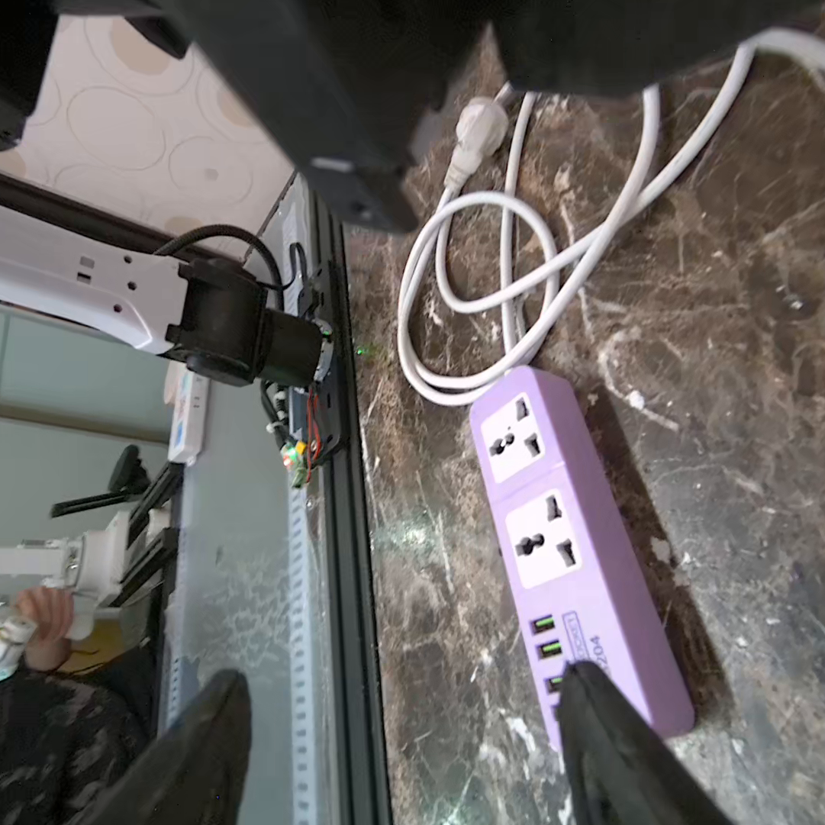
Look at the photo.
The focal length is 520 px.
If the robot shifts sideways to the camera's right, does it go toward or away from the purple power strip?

toward

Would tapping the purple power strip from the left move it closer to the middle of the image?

no

